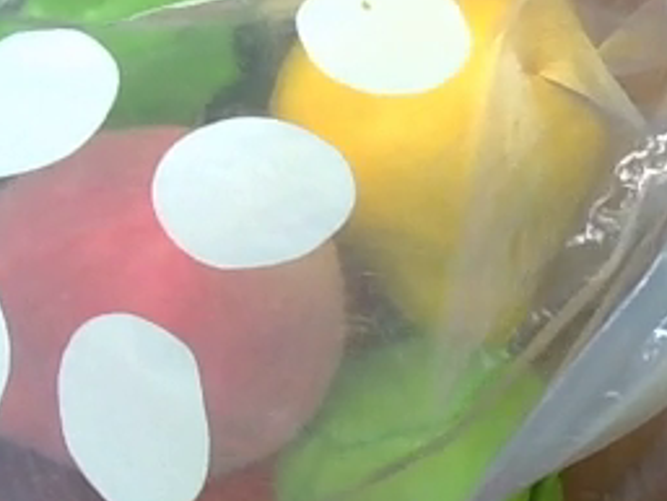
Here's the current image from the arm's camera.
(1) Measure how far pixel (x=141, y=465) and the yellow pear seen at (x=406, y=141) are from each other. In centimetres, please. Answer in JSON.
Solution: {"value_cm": 6.3}
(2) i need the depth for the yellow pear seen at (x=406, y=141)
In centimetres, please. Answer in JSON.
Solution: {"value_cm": 15.5}
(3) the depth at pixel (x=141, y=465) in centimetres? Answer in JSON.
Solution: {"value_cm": 15.6}
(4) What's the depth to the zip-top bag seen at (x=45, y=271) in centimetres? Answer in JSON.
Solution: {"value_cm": 16.2}
